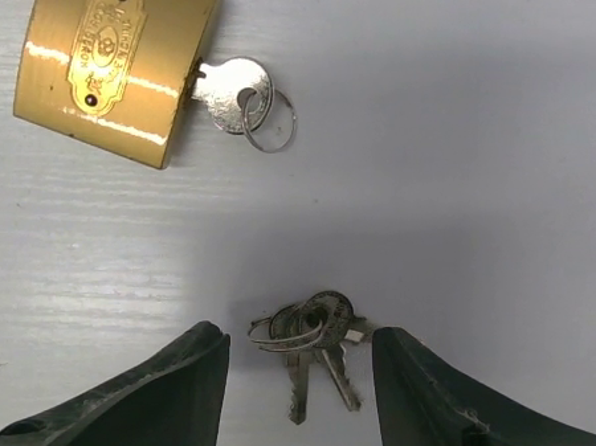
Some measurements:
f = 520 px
**Question:** In the image, which direction should the square brass padlock be nudged to increase its distance from the small silver key located at (225, 86), left or right?
**Answer:** left

**Question:** If things can only be pushed leftward in the camera's view, which of the small silver key located at (225, 86) or the square brass padlock should be pushed to widen the gap between them?
**Answer:** the square brass padlock

